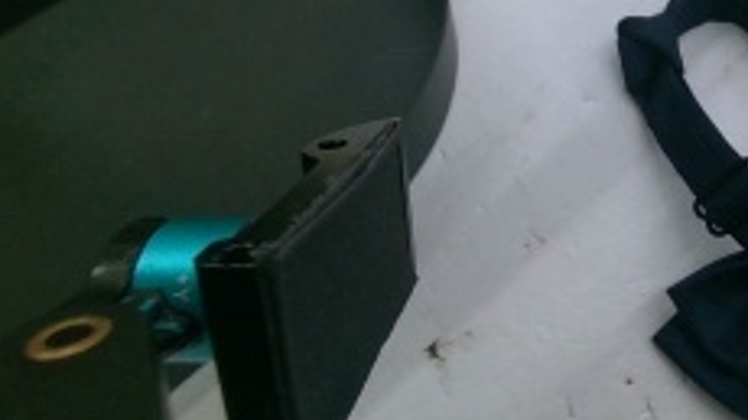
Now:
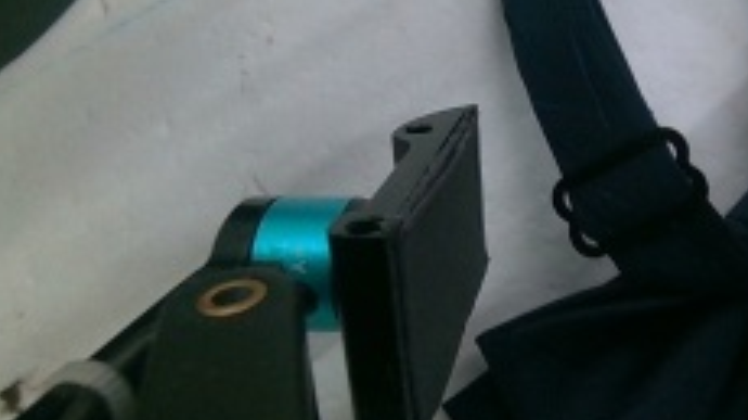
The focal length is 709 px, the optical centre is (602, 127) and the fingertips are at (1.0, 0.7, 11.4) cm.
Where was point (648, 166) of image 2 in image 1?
[741, 179]
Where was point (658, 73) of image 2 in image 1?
[741, 144]
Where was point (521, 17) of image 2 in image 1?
[659, 124]
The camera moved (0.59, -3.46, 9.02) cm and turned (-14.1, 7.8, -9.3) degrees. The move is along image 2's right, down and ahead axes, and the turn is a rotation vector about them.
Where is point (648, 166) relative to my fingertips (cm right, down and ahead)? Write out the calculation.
In image 1: (741, 179)
Lens distortion: small
Without the rotation = (741, 179) rotated by (14.1, -7.8, 9.3) degrees = (648, 18)
Shift in y = 18 - 166 = -148 px
Pixels from centre = 18 - 127 = -109 px
Depth = (focal length · move down - pixels from centre · move ahead) / shift = (709 · (-3.46) - (-109) · 9.02) / (-148) = (-2453.14 - (-983.18)) / (-148) = -1469.96 / (-148) = 9.9 cm
Right of the camera = (x - centre x) · depth / focal length = (648 - 602) · 9.9 / 709 = 0.6 cm
Down from the camera = (y - centre y) · depth / focal length = (166 - 127) · 9.9 / 709 = 0.5 cm
Offset = (right, down, depth) - fingertips = (0.6, 0.5, 9.9) - (1.0, 0.7, 11.4) = (-0.4, -0.2, -1.5) cm
Would the fingertips close on that exact spot? yes
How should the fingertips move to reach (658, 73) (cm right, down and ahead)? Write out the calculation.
In image 1: (741, 144)
Lens distortion: small
Without the rotation = (741, 144) rotated by (14.1, -7.8, 9.3) degrees = (654, -17)
Shift in y = -17 - 73 = -90 px
Pixels from centre = -17 - 127 = -144 px
Depth = (focal length · move down - pixels from centre · move ahead) / shift = (709 · (-3.46) - (-144) · 9.02) / (-90) = (-2453.14 - (-1298.88)) / (-90) = -1154.26 / (-90) = 12.8 cm
Right of the camera = (x - centre x) · depth / focal length = (658 - 602) · 12.8 / 709 = 1.0 cm
Down from the camera = (y - centre y) · depth / focal length = (73 - 127) · 12.8 / 709 = -1.0 cm
Offset = (right, down, depth) - fingertips = (1.0, -1.0, 12.8) - (1.0, 0.7, 11.4) = (0.0, -1.7, 1.4) cm
Would the fingertips close on that exact spot? no
